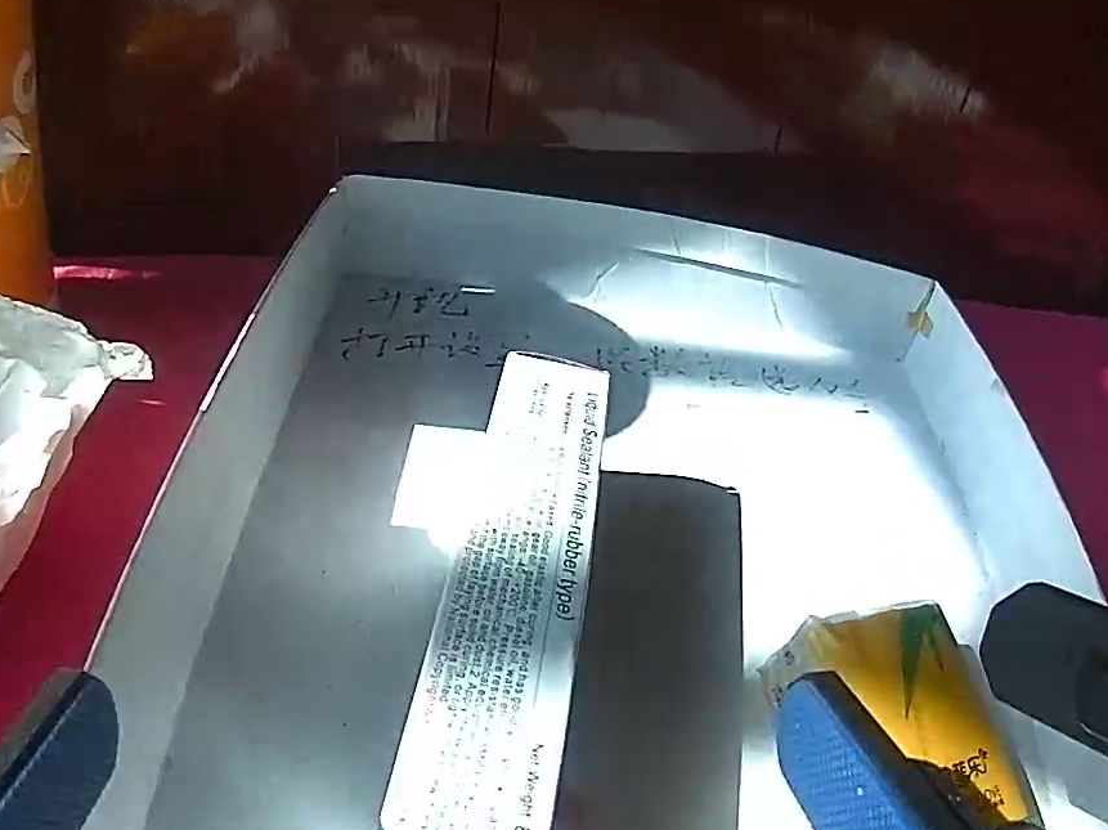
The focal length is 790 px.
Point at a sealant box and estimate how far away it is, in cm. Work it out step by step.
Location: (494, 730)
Edges: (411, 704), (564, 745)
Size in pixels = √((564 − 411)² + (745 − 704)²) = 158 px
Real size ≈ 2.8 cm
Depth = focal length × real size ÷ size in pixels = 790 × 2.8 ÷ 158 = 14.0 cm
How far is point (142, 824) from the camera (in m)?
0.151
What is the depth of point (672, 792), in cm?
16.7
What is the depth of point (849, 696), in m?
0.097
